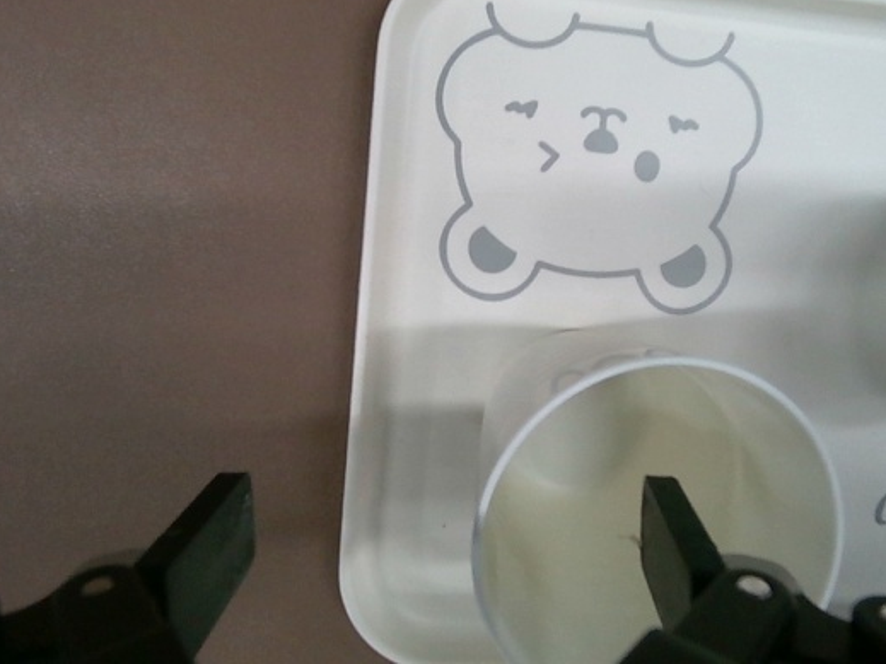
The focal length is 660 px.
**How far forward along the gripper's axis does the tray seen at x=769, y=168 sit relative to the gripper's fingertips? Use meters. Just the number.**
0.056

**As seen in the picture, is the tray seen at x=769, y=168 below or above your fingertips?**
above

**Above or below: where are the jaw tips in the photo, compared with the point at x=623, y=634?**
above

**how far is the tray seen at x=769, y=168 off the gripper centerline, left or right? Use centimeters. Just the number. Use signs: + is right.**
10.0

